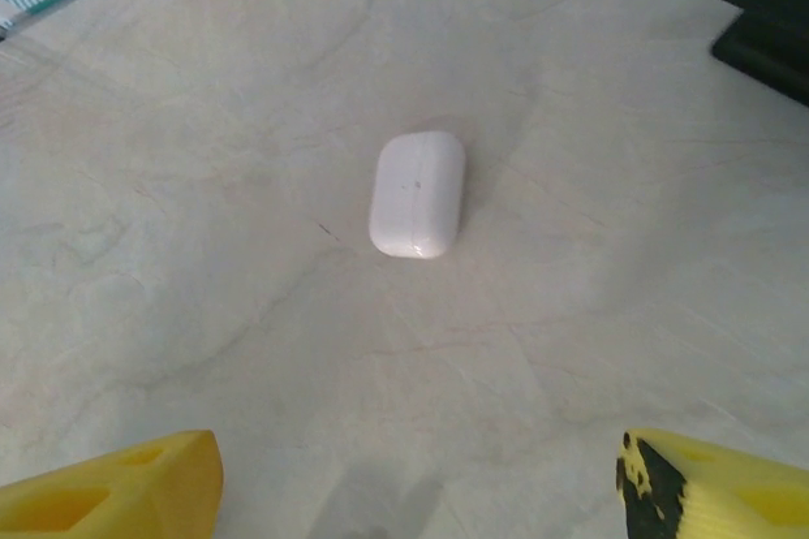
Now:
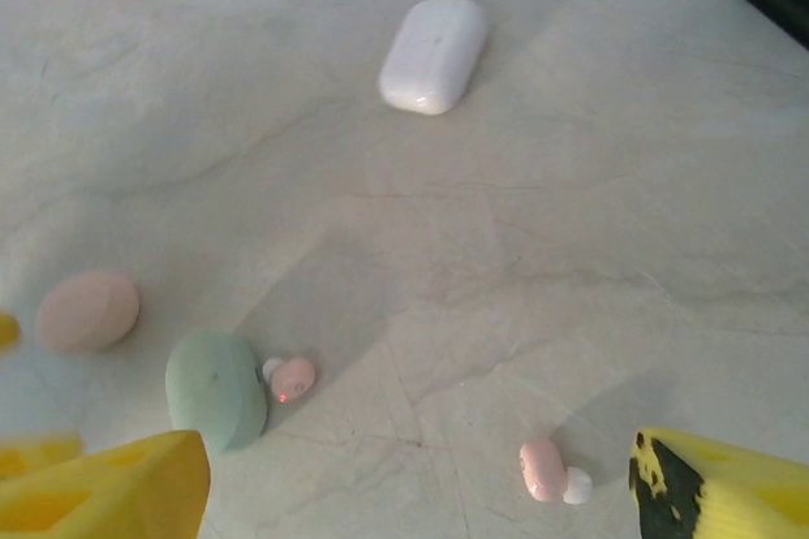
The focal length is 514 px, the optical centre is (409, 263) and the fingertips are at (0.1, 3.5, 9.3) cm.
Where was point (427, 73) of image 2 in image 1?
[417, 219]
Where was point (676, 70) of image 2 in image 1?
[679, 161]
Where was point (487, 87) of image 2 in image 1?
[482, 214]
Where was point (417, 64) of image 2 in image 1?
[404, 211]
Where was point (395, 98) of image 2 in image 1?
[391, 248]
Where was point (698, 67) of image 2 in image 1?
[702, 152]
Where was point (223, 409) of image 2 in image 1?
out of view
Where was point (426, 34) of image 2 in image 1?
[405, 179]
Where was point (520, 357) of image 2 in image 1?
[597, 515]
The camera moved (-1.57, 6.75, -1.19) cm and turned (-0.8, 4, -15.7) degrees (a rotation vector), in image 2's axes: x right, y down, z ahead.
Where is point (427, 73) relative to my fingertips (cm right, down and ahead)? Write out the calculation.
In image 1: (417, 219)
Lens distortion: small
With the camera's turn undone = (417, 219) rotated by (0.8, -4, 15.7) degrees = (394, 211)
Parallax in y = 211 − 73 = 138 px
Pixels from centre = 211 − 263 = -52 px
Depth = (focal length × move down − pixels from centre × move ahead) ÷ parallax = (514 × 6.75 − (-52) × (-1.19)) ÷ 138 = (3469.5 − 61.88) ÷ 138 = 3407.62 ÷ 138 = 24.7 cm
Right of the camera = (x − centre x) × depth ÷ focal length = (427 − 409) × 24.7 ÷ 514 = 0.9 cm
Down from the camera = (y − centre y) × depth ÷ focal length = (73 − 263) × 24.7 ÷ 514 = -9.1 cm
From the fingertips = (right, down, depth) − fingertips = (0.9, -9.1, 24.7) − (0.1, 3.5, 9.3) = (0.8, -12.6, 15.4) cm
Would closing now pinch that exact spot? no
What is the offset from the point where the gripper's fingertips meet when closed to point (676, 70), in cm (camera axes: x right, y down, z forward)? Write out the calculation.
In image 1: (679, 161)
Lens distortion: small
With the camera's turn undone = (679, 161) rotated by (0.8, -4, 15.7) degrees = (653, 227)
Parallax in y = 227 − 70 = 157 px
Pixels from centre = 227 − 263 = -36 px
Depth = (focal length × move down − pixels from centre × move ahead) ÷ parallax = (514 × 6.75 − (-36) × (-1.19)) ÷ 157 = (3469.5 − 42.84) ÷ 157 = 3426.66 ÷ 157 = 21.8 cm
Right of the camera ≈ 11.5 cm
Down from the camera ≈ -8.3 cm
From the fingertips = (right, down, depth) − fingertips = (11.5, -8.3, 21.8) − (0.1, 3.5, 9.3) = (11.4, -11.8, 12.5) cm
Would closing now pinch that exact spot? no
